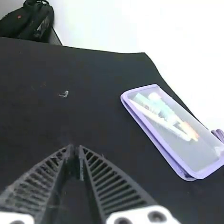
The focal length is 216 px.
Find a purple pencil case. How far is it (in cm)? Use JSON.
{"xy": [172, 129], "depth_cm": 40.5}
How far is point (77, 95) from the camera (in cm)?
37.9
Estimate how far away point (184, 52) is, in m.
0.560
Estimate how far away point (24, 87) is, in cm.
34.9
